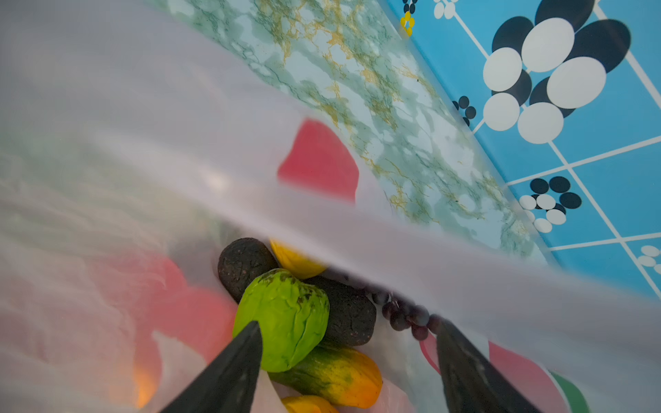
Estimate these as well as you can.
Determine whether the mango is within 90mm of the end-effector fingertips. no
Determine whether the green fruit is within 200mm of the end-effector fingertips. yes
